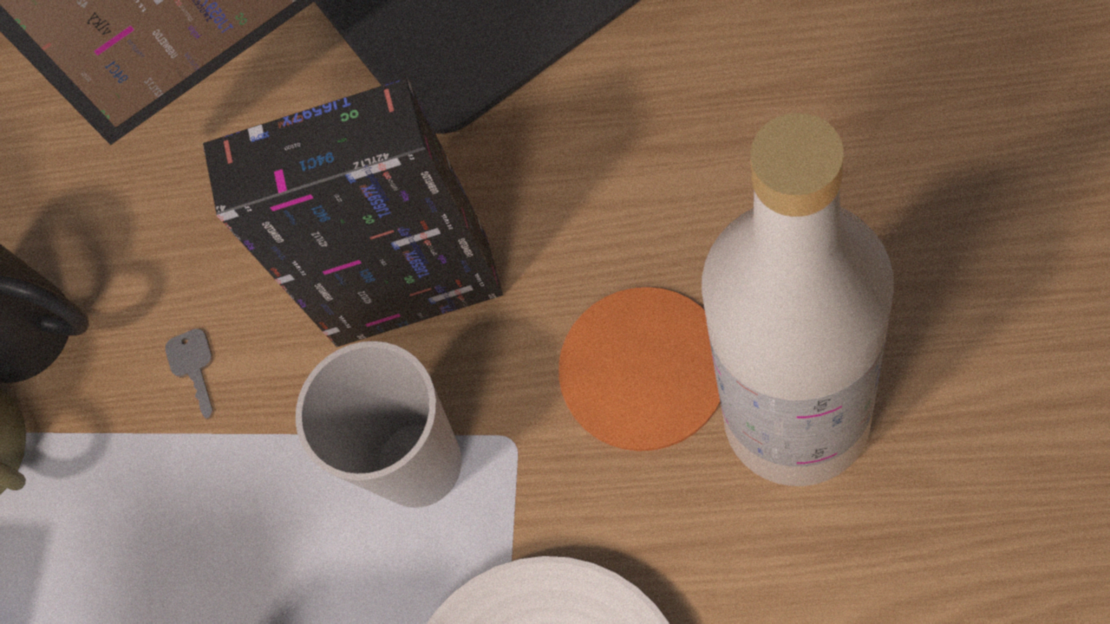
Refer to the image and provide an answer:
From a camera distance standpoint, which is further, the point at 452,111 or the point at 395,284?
the point at 452,111

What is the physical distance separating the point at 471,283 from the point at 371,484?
14.1cm

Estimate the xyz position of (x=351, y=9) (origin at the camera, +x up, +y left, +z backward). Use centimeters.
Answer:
(18.3, 12.3, -86.5)

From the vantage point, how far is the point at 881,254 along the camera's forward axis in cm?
56.1

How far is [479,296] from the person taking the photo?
78.6 centimetres

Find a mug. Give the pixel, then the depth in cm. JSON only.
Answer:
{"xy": [30, 322], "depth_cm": 78.9}

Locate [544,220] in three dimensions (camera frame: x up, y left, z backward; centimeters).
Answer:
(5.2, 0.6, -80.6)

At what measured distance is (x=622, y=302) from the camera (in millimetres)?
777

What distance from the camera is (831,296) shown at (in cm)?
53.1

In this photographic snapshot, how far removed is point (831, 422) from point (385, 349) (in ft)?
0.69

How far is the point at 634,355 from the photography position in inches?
30.11

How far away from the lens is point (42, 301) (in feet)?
2.44

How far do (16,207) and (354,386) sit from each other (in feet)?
0.95

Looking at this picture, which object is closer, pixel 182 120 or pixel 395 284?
pixel 395 284

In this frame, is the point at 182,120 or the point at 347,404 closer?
the point at 347,404

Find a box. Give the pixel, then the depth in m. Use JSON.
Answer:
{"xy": [355, 213], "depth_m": 0.664}

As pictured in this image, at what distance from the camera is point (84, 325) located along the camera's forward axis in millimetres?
778

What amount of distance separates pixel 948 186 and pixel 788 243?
31.0cm

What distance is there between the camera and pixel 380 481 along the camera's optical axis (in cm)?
66.9
